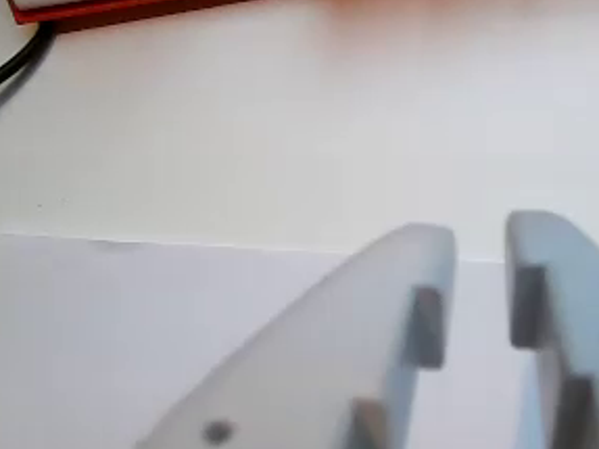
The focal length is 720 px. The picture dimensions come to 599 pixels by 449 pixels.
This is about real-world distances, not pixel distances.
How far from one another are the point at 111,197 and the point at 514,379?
5.42 inches

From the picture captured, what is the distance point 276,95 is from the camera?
24.3 centimetres

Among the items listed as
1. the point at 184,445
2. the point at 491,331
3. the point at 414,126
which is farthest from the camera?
the point at 414,126

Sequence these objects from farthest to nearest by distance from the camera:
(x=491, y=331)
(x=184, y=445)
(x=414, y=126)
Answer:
(x=414, y=126) > (x=491, y=331) > (x=184, y=445)

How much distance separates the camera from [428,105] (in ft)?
0.759

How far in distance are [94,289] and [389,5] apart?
0.131 meters

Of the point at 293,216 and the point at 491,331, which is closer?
the point at 491,331

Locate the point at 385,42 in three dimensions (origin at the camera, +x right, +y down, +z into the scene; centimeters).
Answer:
(2.8, -6.2, 23.9)

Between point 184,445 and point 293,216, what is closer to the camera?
point 184,445

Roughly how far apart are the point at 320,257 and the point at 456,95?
69 mm

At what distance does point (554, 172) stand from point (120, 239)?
0.453ft

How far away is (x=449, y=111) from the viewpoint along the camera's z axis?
229mm

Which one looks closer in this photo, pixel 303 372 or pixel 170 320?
pixel 303 372

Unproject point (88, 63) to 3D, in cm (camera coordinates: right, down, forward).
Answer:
(-7.0, -5.5, 25.9)

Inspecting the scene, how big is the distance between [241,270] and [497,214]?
0.081 metres

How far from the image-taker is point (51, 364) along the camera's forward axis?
0.770 feet

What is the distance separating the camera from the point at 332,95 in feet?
0.783

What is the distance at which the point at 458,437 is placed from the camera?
20.4 cm

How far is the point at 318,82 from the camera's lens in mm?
241

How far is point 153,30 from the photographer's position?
257 millimetres

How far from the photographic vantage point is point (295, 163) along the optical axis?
0.236m

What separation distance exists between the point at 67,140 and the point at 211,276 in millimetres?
69

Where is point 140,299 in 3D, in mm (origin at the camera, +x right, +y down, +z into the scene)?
(-47, 22, 235)
